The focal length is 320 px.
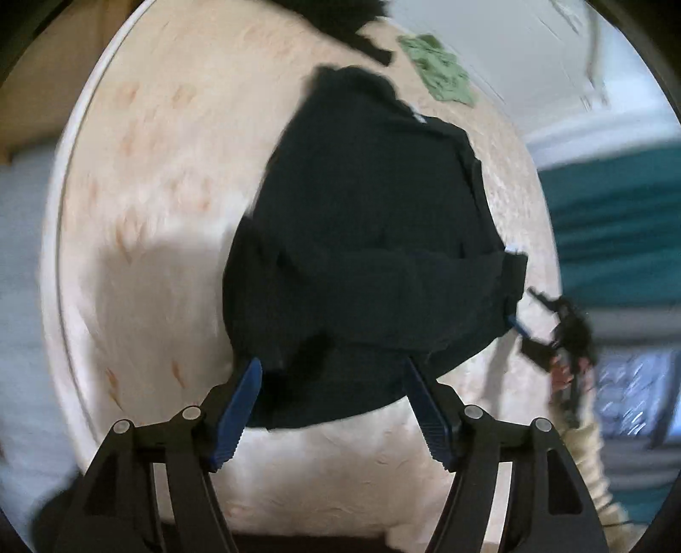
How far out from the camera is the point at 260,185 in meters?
0.216

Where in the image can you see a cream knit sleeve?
(592, 460)

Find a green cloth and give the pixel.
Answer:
[439,68]

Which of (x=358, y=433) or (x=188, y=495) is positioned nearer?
(x=188, y=495)

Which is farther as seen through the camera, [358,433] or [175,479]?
[358,433]

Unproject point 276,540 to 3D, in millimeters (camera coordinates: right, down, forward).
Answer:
(-47, 190, 184)

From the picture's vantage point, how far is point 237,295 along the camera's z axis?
19.4 cm

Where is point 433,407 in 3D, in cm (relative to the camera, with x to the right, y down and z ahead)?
(2.6, 3.2, 8.2)

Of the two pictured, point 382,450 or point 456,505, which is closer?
point 456,505

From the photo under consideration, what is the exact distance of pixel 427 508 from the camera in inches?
10.80

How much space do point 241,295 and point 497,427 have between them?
0.164m

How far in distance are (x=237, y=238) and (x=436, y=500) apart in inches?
12.91

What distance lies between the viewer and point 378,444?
0.249 meters

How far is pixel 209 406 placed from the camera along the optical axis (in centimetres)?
7.8

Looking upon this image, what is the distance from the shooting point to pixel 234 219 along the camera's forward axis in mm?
203

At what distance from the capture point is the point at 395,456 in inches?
10.15

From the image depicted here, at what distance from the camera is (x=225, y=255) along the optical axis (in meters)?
0.198

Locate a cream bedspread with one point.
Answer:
(170, 170)

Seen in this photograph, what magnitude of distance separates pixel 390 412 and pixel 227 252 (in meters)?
0.187
